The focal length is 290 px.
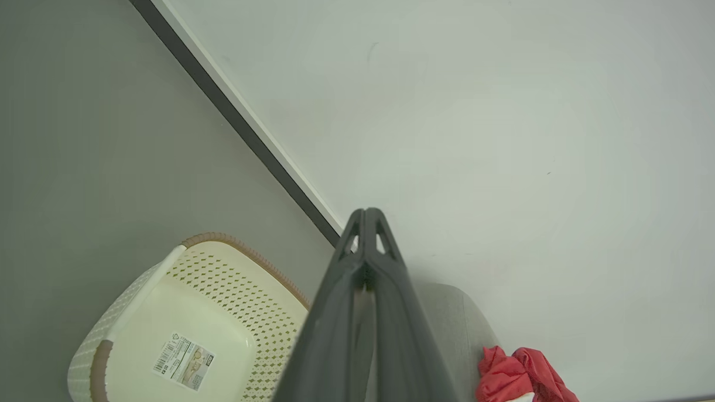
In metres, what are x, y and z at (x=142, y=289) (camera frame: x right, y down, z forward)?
(-0.208, 0.086, 0.276)

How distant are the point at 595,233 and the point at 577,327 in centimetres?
41.9

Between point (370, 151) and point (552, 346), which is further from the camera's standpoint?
point (552, 346)

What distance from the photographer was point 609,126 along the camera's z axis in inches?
19.58

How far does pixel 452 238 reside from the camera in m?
0.744

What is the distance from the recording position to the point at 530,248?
725 mm

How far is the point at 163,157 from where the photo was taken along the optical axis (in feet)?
1.665

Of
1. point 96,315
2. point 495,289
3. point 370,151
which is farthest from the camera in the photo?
point 495,289

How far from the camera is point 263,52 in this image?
1.657 ft

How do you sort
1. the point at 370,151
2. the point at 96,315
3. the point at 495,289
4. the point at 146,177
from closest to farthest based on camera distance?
the point at 96,315, the point at 146,177, the point at 370,151, the point at 495,289

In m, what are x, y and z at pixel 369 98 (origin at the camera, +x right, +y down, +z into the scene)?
(0.023, -0.194, 0.534)

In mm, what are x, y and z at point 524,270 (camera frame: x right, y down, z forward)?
(457, 189, 779)

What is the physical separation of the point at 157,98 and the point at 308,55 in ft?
0.984

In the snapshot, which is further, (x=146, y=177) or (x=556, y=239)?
(x=556, y=239)

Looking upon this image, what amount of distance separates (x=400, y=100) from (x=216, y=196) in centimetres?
40.8

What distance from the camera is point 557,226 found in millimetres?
667

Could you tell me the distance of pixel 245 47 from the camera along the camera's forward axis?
0.505 m

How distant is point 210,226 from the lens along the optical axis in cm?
54.6

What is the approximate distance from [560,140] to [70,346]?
2.658 ft

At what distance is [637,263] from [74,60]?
4.031ft

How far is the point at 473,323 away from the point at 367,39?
2.055 ft

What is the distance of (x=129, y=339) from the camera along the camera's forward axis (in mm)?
378

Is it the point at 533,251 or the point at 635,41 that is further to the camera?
the point at 533,251
